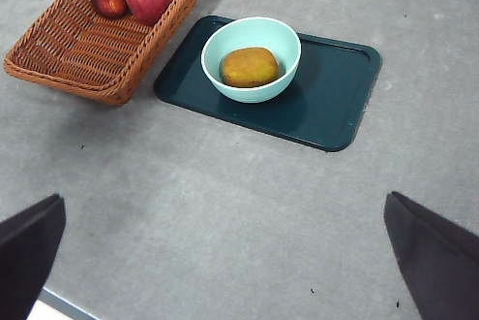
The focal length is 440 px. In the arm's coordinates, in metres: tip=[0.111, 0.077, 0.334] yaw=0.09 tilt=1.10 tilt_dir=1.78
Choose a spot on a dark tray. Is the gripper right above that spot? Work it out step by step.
Dark tray: pixel (334, 98)
Spot straight below the gripper: below the image
Offset right in the image: about 0.068 m
Offset up in the image: about 0.292 m
Image right, in the arm's axes = (cos(yaw), sin(yaw)) = (cos(0.09), sin(0.09)) = (0.996, 0.090)
Image up, in the arm's axes = (-sin(yaw), cos(yaw)) = (-0.090, 0.996)
Move = offset right * image right + offset up * image up = 0.068 * (0.996, 0.090) + 0.292 * (-0.090, 0.996) = (0.041, 0.297) m
Target = tip + move = (0.111, 0.077) + (0.041, 0.297) = (0.152, 0.374) m
Distance to move = sqrt(0.041^2 + 0.297^2) = 0.300 m
Lined up (within 0.02 m)? 0.300 >= 0.02, so no
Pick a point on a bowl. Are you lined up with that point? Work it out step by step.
Bowl: pixel (252, 90)
Spot straight below the gripper: below the image
Offset right in the image: about -0.024 m
Offset up in the image: about 0.275 m
Image right, in the arm's axes = (cos(yaw), sin(yaw)) = (cos(0.09), sin(0.09)) = (0.996, 0.090)
Image up, in the arm's axes = (-sin(yaw), cos(yaw)) = (-0.090, 0.996)
Move = offset right * image right + offset up * image up = -0.024 * (0.996, 0.090) + 0.275 * (-0.090, 0.996) = (-0.049, 0.272) m
Target = tip + move = (0.111, 0.077) + (-0.049, 0.272) = (0.062, 0.349) m
Distance to move = sqrt((-0.049)^2 + 0.272^2) = 0.276 m
Lined up (within 0.02 m)? 0.276 >= 0.02, so no
